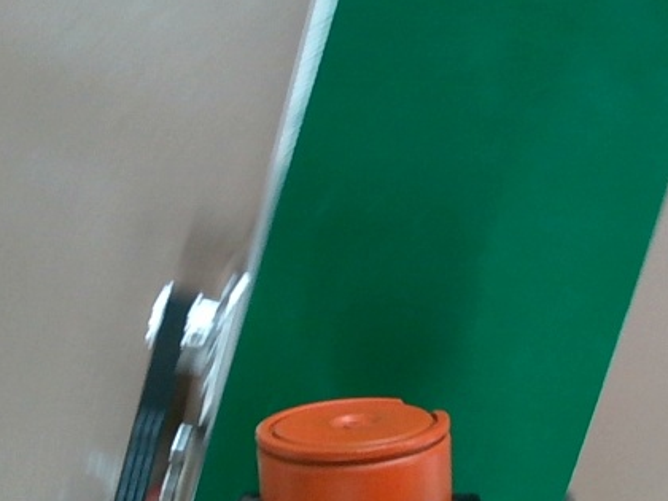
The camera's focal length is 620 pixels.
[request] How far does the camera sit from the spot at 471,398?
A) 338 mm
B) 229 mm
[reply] B
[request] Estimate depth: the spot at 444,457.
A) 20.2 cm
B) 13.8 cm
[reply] B
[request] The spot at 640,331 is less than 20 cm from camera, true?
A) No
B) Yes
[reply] A
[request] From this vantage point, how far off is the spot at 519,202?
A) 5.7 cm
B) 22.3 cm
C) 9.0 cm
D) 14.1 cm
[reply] B
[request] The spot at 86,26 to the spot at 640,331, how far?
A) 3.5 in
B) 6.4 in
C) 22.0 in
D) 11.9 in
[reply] D
